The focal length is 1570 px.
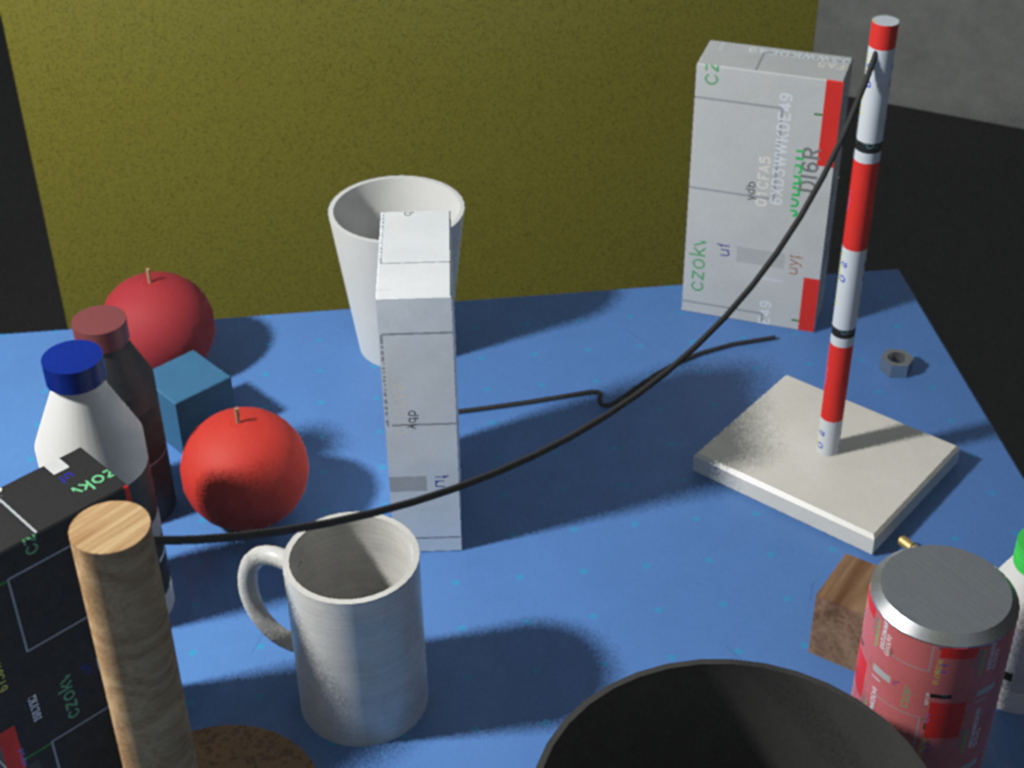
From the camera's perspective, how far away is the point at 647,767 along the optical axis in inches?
29.04

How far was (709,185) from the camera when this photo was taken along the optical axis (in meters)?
1.05

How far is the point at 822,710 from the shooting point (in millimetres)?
703

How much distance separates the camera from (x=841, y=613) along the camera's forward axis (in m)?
0.81

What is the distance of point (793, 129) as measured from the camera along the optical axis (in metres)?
1.01

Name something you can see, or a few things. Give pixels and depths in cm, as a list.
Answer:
- box [762, 180]: 103.5 cm
- can [937, 650]: 68.5 cm

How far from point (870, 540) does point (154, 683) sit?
1.646ft

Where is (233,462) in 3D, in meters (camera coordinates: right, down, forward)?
(-0.157, 0.044, 0.885)

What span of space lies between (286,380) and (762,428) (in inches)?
12.49

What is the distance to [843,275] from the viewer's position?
0.88 meters

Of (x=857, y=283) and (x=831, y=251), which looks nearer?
(x=857, y=283)

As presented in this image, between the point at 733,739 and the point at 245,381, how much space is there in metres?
0.46

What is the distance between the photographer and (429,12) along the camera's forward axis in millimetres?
1302

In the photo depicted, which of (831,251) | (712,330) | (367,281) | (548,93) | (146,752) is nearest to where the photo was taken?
(146,752)

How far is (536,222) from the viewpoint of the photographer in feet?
4.70

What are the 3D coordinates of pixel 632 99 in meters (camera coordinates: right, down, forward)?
(0.105, -0.249, 1.370)

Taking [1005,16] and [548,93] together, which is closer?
[548,93]

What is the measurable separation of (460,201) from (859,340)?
0.960 feet
